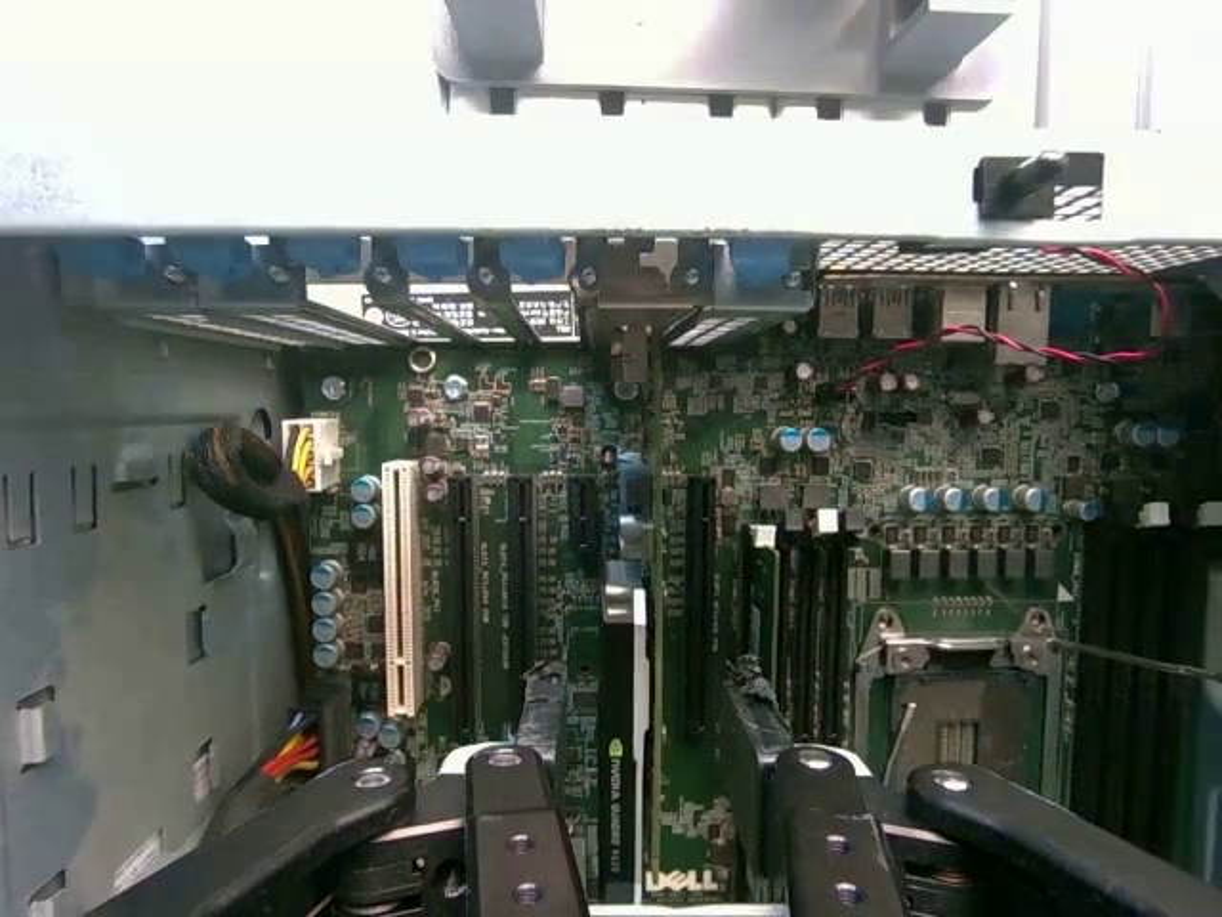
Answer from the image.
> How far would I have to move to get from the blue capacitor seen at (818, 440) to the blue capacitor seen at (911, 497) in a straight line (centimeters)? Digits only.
4
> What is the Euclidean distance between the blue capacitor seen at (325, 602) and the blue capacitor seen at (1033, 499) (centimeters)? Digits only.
25
